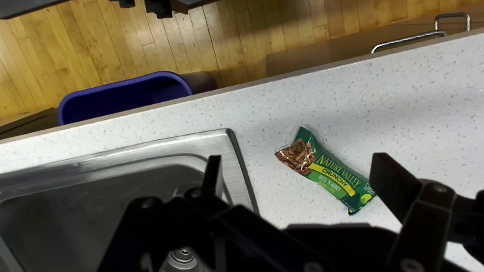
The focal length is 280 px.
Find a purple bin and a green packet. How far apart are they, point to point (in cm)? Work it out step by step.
Purple bin: at (101, 98), depth ≈ 77.2 cm
Green packet: at (310, 159), depth ≈ 32.3 cm
Difference across the image ≈ 49.4 cm
Depth difference = 77.2 − 32.3 = 44.9 cm
Straight-line distance = √(difference across the image² + depth difference²) = √(49.4² + 44.9²) = 66.8 cm
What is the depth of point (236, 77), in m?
1.178
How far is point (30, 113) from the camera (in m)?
1.290
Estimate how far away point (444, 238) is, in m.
0.078
